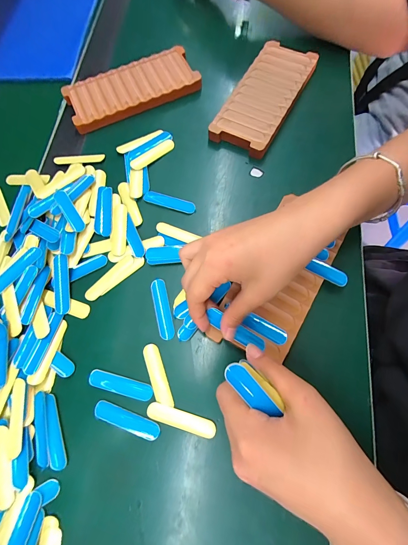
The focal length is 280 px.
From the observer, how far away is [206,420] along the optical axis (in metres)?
0.248

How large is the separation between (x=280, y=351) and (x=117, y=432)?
16.4 cm

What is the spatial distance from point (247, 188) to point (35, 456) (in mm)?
338

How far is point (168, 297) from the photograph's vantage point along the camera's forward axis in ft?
0.939

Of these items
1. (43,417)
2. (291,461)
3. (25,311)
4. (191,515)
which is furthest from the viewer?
(25,311)

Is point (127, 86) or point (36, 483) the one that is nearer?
point (36, 483)

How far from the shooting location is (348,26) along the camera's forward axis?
0.348 m

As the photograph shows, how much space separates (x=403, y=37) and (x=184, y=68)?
268 millimetres

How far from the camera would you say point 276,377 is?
0.202 metres

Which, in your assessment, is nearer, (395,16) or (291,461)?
(291,461)

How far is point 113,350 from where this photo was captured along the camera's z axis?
27.3cm

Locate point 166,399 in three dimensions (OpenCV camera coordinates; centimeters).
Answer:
(-3.4, 11.7, 25.5)

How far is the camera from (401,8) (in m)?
0.312

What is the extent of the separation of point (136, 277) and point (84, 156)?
175 millimetres

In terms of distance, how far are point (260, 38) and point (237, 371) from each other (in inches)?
19.26

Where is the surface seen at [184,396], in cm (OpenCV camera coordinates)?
(-1.8, 11.5, 25.6)

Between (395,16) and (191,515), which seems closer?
(191,515)

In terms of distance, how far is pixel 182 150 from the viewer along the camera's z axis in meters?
0.350

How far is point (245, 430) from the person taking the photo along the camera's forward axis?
6.96 inches

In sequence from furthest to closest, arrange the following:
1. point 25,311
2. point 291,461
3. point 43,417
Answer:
point 25,311, point 43,417, point 291,461

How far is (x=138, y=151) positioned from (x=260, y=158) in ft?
0.490

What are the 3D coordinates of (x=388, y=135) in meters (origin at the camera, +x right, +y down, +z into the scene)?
(0.357, -0.264, 0.534)

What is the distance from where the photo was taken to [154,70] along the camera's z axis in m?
0.374
